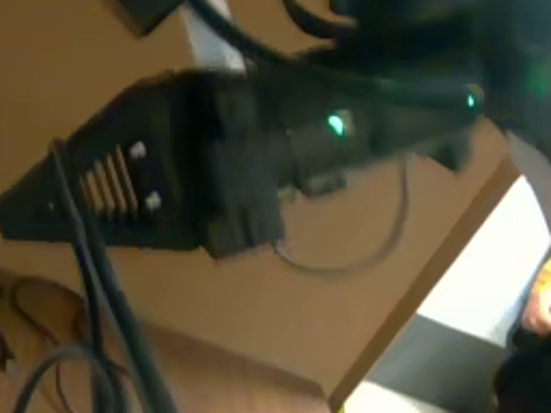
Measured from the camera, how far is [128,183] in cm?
26.8

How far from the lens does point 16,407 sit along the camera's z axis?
2.450 ft

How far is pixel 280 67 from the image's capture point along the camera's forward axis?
27.6 cm

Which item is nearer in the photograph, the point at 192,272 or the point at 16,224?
the point at 16,224

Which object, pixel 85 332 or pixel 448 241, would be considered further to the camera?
pixel 448 241

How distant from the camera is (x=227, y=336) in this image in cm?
107.4

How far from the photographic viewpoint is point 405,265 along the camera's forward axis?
3.434 ft

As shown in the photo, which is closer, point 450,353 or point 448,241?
point 448,241

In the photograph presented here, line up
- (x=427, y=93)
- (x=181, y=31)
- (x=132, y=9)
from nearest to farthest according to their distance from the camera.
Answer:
(x=132, y=9), (x=427, y=93), (x=181, y=31)

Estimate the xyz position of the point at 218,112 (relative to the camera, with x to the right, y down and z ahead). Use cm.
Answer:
(-2.1, -3.3, 24.9)

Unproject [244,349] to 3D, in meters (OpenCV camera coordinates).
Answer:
(-0.050, 0.226, 1.087)

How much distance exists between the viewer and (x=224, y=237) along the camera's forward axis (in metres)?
0.257

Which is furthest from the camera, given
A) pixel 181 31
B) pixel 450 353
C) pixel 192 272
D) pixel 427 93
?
pixel 450 353

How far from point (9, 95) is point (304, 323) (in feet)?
1.771

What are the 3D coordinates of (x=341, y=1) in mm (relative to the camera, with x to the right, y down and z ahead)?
(24, -79, 280)

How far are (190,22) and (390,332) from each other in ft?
2.912

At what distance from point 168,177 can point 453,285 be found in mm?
2891

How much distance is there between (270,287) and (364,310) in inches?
6.04

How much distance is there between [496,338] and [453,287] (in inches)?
13.78

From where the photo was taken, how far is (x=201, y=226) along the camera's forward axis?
262mm

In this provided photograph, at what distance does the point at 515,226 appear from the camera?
293.3 cm

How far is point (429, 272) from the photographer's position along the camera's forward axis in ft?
3.463

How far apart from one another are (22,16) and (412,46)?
68.8 centimetres
